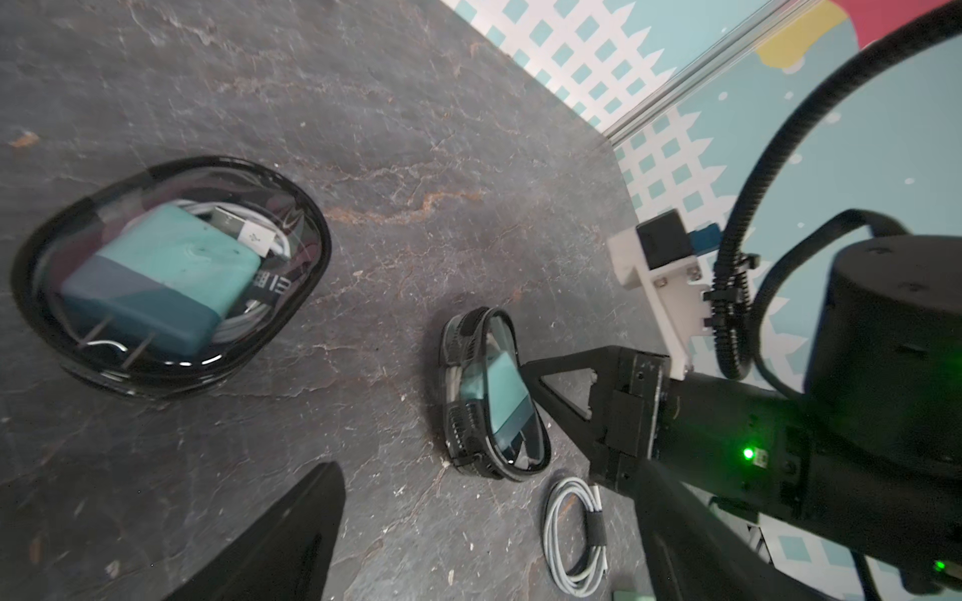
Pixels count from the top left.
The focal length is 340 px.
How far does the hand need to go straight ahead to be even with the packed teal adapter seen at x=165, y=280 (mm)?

51 millimeters

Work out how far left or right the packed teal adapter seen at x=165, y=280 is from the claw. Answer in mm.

Left by 119 millimeters

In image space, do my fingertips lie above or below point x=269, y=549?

Above

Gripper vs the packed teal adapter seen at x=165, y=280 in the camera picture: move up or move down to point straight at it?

Up

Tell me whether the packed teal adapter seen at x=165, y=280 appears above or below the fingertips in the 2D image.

Above

